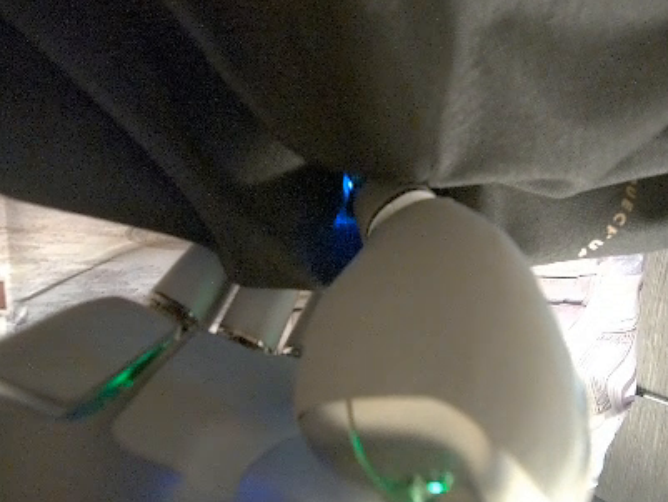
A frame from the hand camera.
| the point at (x=658, y=406) compared to the point at (x=12, y=296), nearer | point at (x=12, y=296) |
| the point at (x=600, y=317) depth estimate (mm) | 686 |
| distance camera to the point at (x=124, y=266) (mm) | 313 |
| the point at (x=613, y=412) z distance from camera (mm) | 827 |
| distance camera to the point at (x=667, y=397) (mm) | 1669 |
| measured distance the point at (x=667, y=397) to the point at (x=658, y=406) (mm) | 55 |
| the point at (x=665, y=322) depth estimate (mm) | 1685 |
| d(the point at (x=613, y=412), the point at (x=665, y=322)) (mm) | 1272 |
